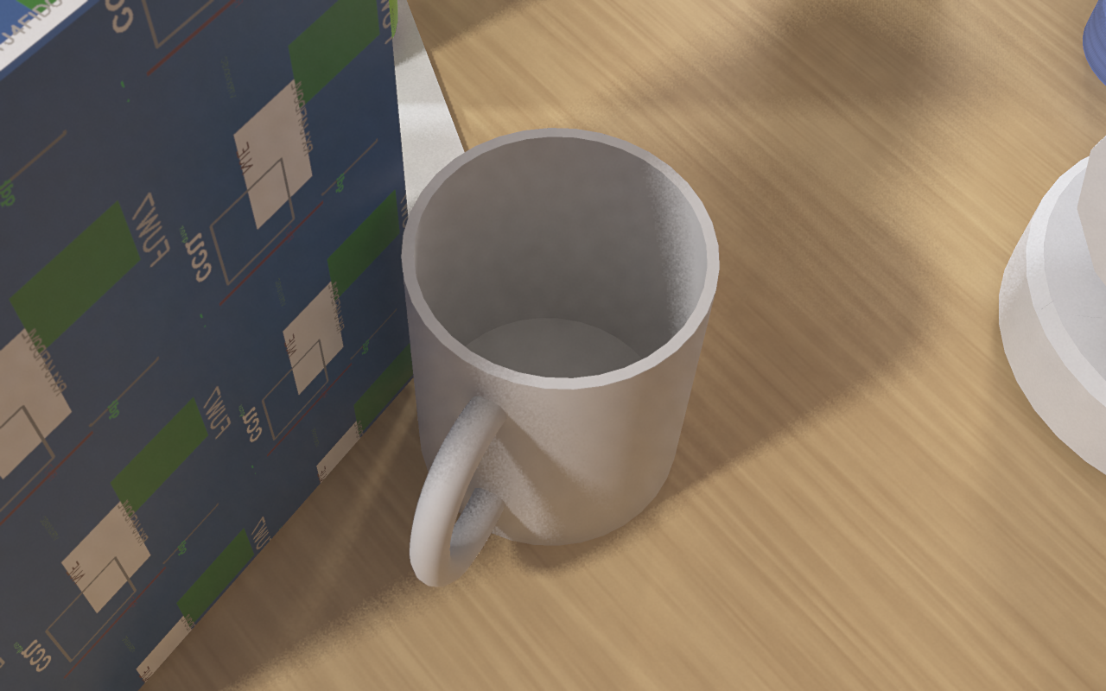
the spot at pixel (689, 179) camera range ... 473 millimetres
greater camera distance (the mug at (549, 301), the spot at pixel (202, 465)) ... the mug at (549, 301)
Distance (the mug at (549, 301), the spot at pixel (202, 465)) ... 133 millimetres
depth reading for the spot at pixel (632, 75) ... 497 millimetres
